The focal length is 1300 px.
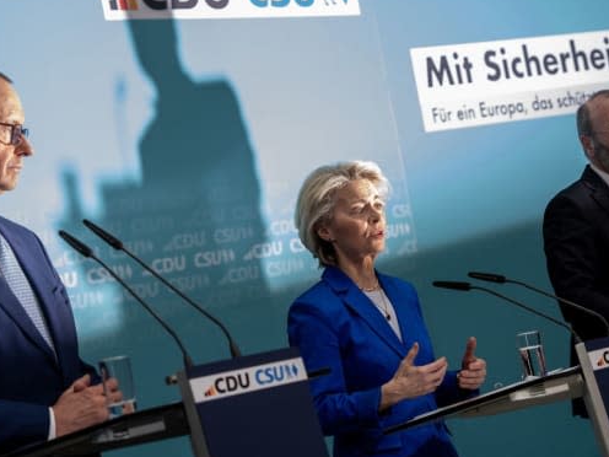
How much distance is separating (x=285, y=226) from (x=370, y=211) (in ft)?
5.29

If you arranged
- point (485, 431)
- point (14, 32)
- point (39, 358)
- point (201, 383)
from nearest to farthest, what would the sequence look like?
point (201, 383)
point (39, 358)
point (14, 32)
point (485, 431)

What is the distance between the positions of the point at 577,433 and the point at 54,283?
3.25 meters

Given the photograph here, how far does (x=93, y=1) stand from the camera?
524cm

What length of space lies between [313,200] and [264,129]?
1.63 meters

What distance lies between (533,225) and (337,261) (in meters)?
2.50

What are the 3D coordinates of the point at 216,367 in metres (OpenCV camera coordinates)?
(-0.19, 0.30, 2.80)

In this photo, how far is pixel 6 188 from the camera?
370 cm

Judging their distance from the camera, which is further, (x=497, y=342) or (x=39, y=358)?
(x=497, y=342)

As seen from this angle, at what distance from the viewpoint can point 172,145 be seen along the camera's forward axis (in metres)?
5.33

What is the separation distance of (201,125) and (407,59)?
1.17 metres

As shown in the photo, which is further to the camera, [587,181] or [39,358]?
[587,181]

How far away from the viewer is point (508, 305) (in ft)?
19.7

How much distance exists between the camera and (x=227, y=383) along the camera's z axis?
9.20 feet

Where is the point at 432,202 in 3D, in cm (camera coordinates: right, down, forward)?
(59, -12, 601)

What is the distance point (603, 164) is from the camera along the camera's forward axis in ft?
16.6

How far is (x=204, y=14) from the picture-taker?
5.53 metres

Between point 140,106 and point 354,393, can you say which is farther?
point 140,106

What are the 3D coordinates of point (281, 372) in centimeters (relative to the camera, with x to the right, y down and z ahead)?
(-5, 32, 289)

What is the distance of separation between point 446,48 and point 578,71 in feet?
2.56

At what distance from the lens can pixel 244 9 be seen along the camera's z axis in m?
5.64

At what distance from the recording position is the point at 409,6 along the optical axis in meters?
6.10

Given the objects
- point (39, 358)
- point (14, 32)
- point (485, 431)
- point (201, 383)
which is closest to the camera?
point (201, 383)
